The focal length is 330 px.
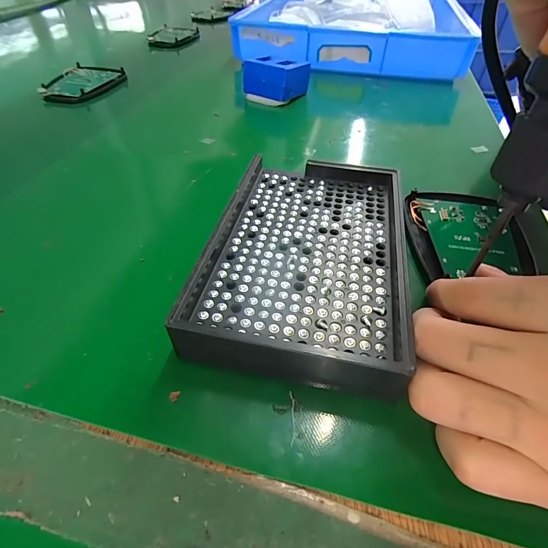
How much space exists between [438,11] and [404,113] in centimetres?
41.9

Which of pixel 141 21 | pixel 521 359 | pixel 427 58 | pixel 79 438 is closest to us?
pixel 521 359

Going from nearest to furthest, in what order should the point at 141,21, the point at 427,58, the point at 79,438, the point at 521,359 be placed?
the point at 521,359 < the point at 79,438 < the point at 427,58 < the point at 141,21

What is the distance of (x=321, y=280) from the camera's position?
0.499ft

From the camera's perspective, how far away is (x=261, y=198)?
0.197 meters

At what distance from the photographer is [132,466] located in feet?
0.366

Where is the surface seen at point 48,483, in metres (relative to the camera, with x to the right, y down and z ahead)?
(-0.073, 0.068, 0.108)

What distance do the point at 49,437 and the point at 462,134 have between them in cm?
48.0

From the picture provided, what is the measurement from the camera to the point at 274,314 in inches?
5.47

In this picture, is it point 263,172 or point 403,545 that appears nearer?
point 403,545

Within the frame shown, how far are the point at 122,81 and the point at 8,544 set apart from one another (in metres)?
0.701

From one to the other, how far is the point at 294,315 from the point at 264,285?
2.1 cm

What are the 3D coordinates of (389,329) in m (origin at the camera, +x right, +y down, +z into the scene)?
(0.046, 0.022, 0.134)

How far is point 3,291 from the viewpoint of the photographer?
1.127 m

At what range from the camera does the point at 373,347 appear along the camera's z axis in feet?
0.421

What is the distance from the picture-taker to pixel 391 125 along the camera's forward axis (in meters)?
0.422

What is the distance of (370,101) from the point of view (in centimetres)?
41.6

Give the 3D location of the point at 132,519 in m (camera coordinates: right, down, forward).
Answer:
(-0.043, 0.074, 0.101)

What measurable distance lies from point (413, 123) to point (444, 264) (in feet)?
1.036

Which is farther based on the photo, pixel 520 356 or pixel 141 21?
pixel 141 21

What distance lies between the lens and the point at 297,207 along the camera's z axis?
19.2 cm

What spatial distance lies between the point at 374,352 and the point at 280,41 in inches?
16.41

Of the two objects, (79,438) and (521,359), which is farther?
(79,438)
